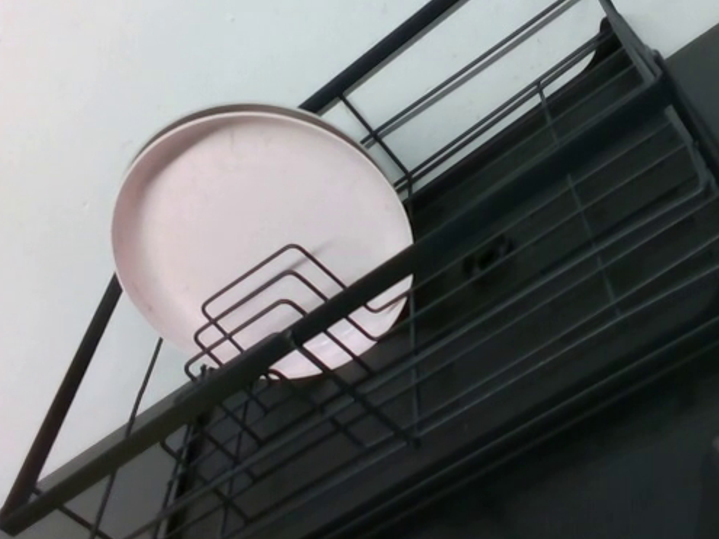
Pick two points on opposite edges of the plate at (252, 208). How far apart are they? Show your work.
Physical size ≈ 18.2 cm
Opposite edges: (128, 293), (352, 142)
Size in pixels = √((352 − 128)² + (293 − 142)²) = 270 px
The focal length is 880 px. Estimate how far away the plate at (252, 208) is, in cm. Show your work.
Depth = focal length × physical size ÷ size in pixels = 880 × 18.2 ÷ 270 = 59.3 cm
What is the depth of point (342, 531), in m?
0.470
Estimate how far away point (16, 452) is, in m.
0.857
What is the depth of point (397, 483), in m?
0.465
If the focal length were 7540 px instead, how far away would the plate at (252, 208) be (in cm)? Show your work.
Depth = focal length × physical size ÷ size in pixels = 7540 × 18.2 ÷ 270 = 508.3 cm
